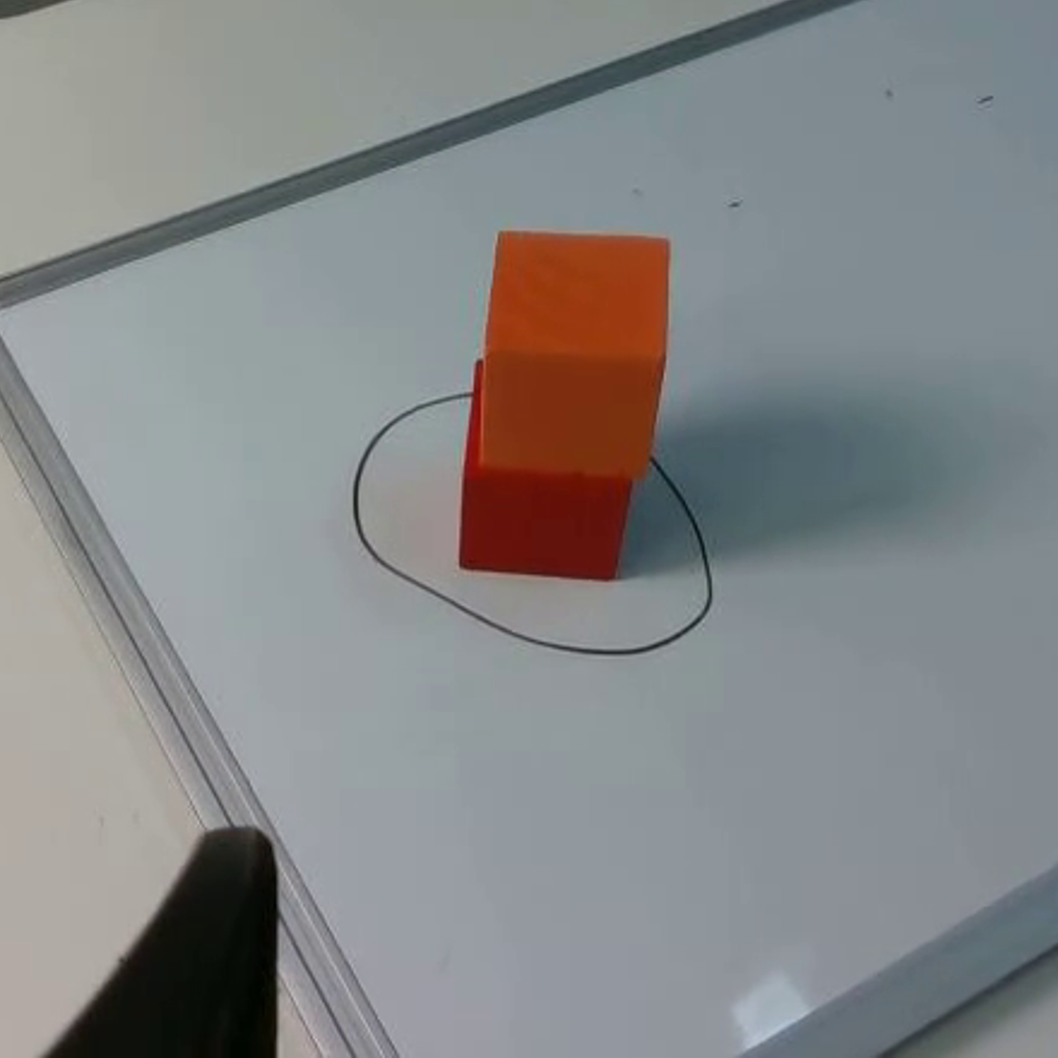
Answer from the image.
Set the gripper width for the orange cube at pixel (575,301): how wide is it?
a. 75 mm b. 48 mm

b.

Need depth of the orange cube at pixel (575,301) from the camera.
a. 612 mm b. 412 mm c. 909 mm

b.

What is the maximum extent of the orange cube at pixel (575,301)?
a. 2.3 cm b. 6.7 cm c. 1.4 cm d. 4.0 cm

b.

